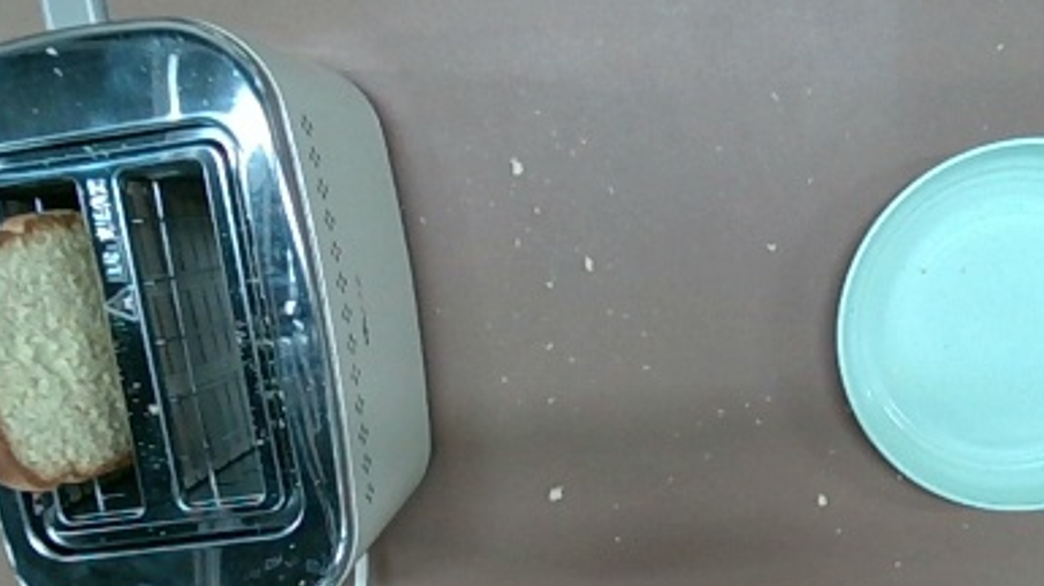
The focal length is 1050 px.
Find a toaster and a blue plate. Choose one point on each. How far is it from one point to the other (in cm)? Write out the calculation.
Toaster: at (223, 161), depth ≈ 40.1 cm
Blue plate: at (1029, 302), depth ≈ 56.6 cm
Difference in the image plane ≈ 38.0 cm
Depth difference = 56.6 - 40.1 = 16.5 cm
Distance = √(difference in the image plane² + depth difference²) = √(38.0² + 16.5²) = 41.4 cm
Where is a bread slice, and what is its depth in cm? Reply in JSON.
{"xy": [28, 375], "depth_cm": 39.4}
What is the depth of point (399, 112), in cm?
57.2
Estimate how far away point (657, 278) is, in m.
0.58
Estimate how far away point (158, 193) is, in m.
0.42
